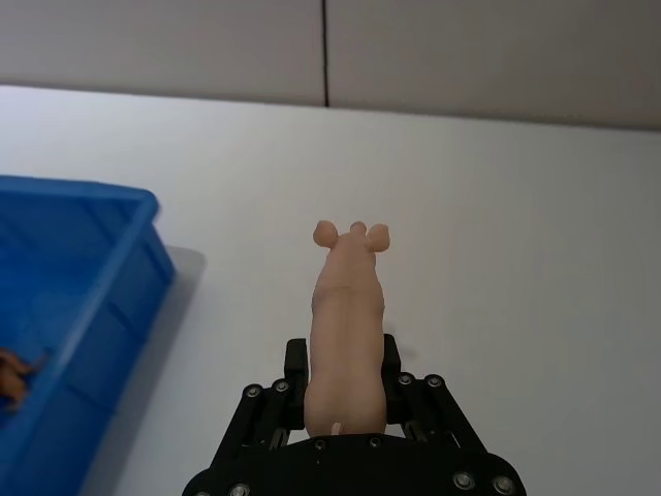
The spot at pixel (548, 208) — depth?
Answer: 340 mm
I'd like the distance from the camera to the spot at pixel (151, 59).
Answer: 438 mm
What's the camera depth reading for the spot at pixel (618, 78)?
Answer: 379 mm
